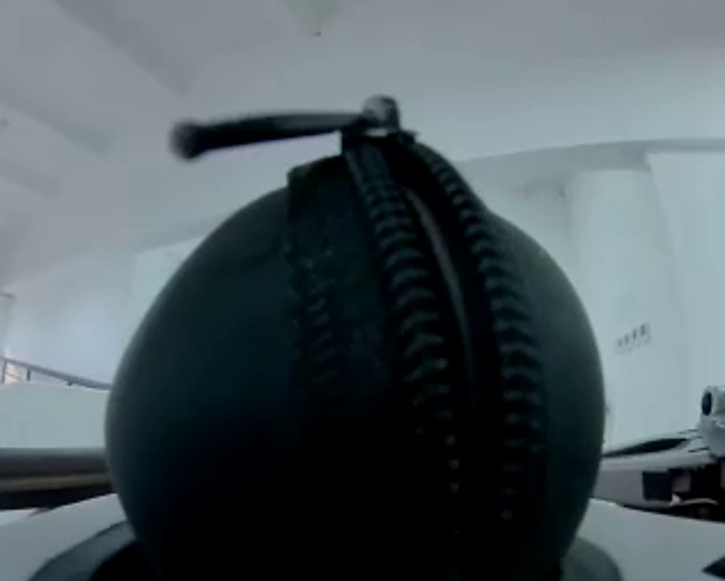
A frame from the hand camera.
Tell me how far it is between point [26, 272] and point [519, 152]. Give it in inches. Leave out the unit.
213.5
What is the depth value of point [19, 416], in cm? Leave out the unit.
114.3
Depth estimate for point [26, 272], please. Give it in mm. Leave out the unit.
3351
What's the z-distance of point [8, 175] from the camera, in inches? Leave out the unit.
110.2
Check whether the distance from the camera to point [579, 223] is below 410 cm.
Yes
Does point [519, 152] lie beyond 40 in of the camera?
Yes
